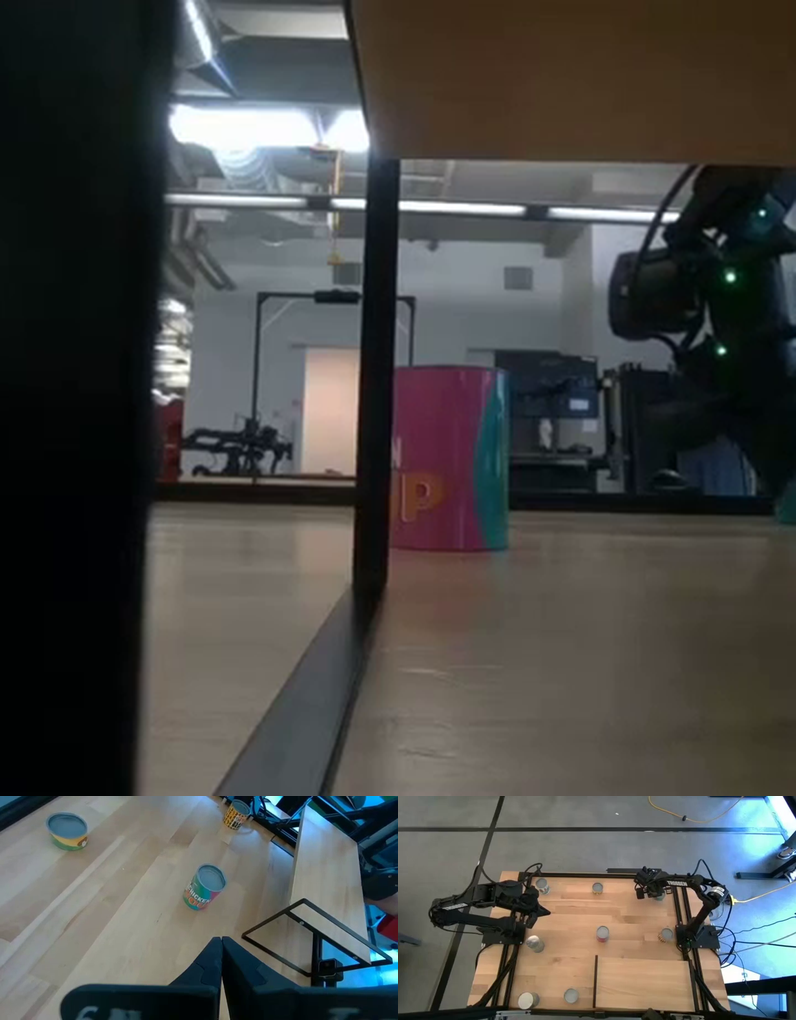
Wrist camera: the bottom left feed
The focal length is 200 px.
jaw tip to the red-labelled can located at 202,887 distance ... 28 centimeters
